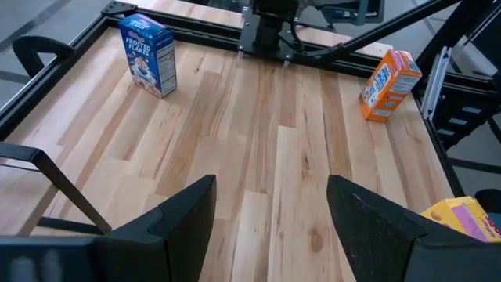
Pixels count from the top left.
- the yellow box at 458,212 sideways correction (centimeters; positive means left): -20.9
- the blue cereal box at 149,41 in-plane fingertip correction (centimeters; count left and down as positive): 16.8, -6.9
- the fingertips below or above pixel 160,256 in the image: above
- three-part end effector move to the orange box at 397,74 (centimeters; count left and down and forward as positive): -23.8, -1.8, 35.0
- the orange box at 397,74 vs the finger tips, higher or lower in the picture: higher
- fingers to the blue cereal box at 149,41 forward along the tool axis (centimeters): 31.6
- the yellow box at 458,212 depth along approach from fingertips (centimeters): 13.0
